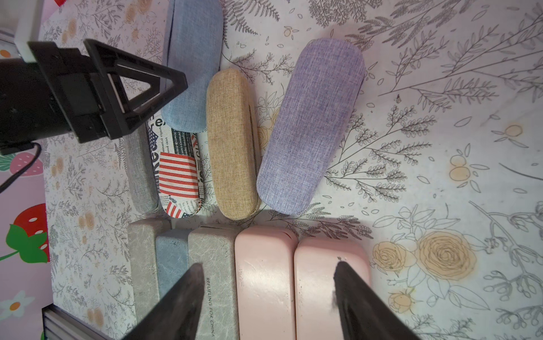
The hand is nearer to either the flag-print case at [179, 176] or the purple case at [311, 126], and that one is the purple case.
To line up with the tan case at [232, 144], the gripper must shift left.
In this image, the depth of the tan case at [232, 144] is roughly 8 inches.
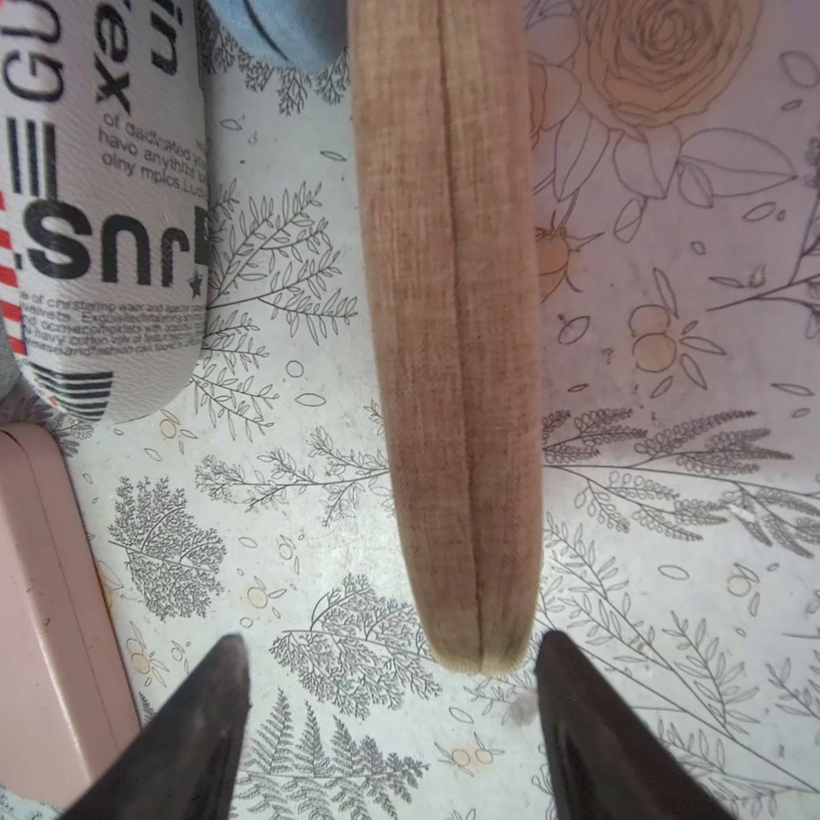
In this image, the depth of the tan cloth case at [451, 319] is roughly 3 inches.
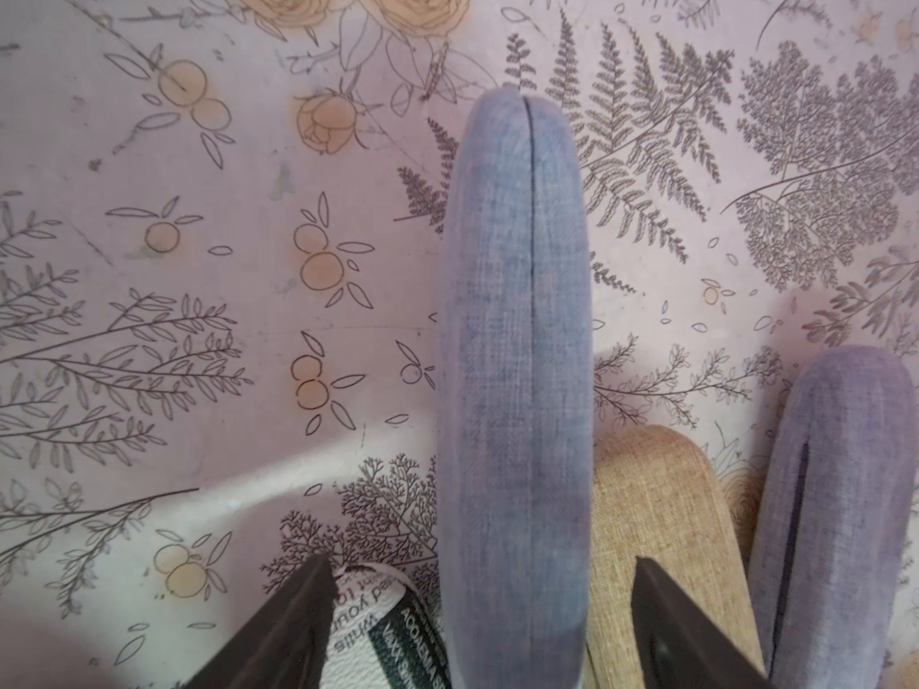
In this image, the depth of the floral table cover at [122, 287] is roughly 4 inches.
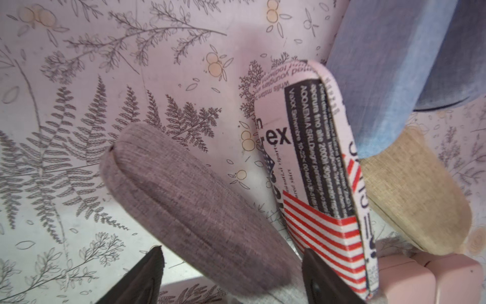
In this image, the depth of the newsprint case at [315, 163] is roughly 4 inches.
